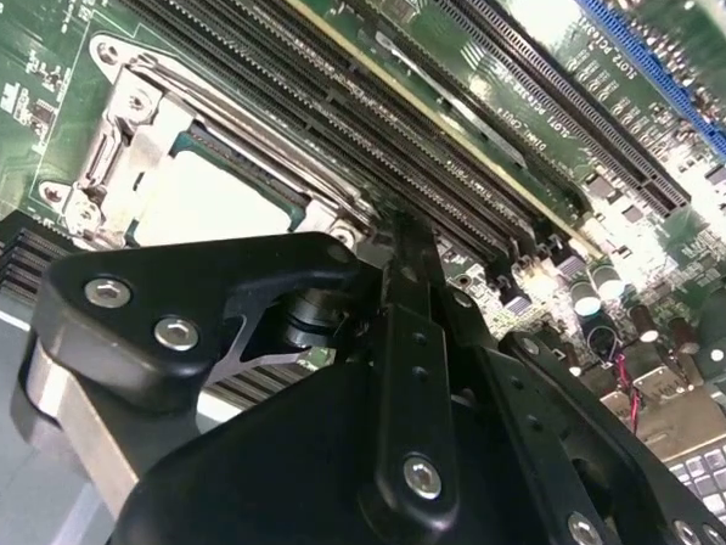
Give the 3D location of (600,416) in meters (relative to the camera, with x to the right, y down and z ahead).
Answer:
(0.049, 0.030, 0.099)

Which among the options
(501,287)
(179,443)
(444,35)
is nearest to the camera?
(179,443)

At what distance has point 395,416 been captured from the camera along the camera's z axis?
0.232ft

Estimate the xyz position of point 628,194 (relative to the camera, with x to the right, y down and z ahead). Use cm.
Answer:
(7.9, -2.3, 14.1)

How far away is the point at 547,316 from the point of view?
174 millimetres

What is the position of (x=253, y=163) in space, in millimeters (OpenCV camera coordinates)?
(-32, -32, 142)

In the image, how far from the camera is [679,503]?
0.08 meters

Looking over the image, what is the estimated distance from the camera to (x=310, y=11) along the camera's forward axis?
11.7 cm

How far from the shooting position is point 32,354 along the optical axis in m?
0.07

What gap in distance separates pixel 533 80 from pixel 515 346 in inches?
2.60

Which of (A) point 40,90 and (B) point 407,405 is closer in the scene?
(B) point 407,405

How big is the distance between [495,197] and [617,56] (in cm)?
4.7

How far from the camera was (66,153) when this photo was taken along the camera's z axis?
0.15m

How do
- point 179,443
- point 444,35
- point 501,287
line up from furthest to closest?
point 501,287 > point 444,35 > point 179,443

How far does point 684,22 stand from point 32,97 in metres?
0.16

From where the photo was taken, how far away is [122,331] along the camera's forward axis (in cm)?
6.8

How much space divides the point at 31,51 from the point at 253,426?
5.10 inches

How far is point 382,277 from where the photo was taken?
120 mm

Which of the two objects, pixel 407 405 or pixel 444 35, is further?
pixel 444 35

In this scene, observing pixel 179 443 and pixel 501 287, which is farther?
pixel 501 287

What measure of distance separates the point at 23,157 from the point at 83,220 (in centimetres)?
2.5

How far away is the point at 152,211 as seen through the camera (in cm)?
15.2
